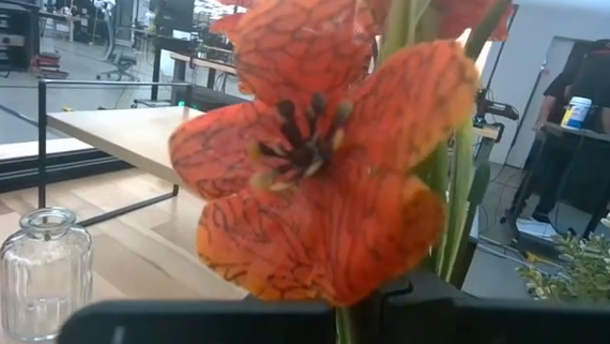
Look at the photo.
> Guess how far the point at (x=377, y=318) is from the lens.
roughly 2.5 inches
> I want to know how far the point at (x=605, y=195) is from the camera.
roughly 114.4 inches
> For this image, determine the depth of the point at (x=272, y=254).
roughly 2.8 inches
